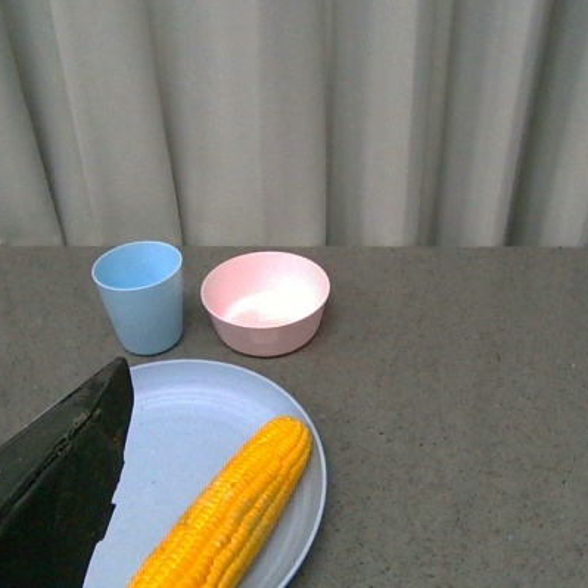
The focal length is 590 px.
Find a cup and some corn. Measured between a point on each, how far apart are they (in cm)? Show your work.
Cup: pixel (139, 274), depth ≈ 56.0 cm
Corn: pixel (220, 535), depth ≈ 33.3 cm
Offset in the image plane ≈ 17.7 cm
Depth offset = 56.0 − 33.3 = 22.7 cm
Distance = √(offset in the image plane² + depth offset²) = √(17.7² + 22.7²) = 28.8 cm
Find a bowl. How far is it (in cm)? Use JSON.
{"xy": [263, 296], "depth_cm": 60.9}
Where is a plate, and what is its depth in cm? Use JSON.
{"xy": [198, 407], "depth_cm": 47.4}
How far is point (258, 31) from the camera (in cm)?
57.3
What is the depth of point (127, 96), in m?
0.604
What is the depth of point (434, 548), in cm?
37.2
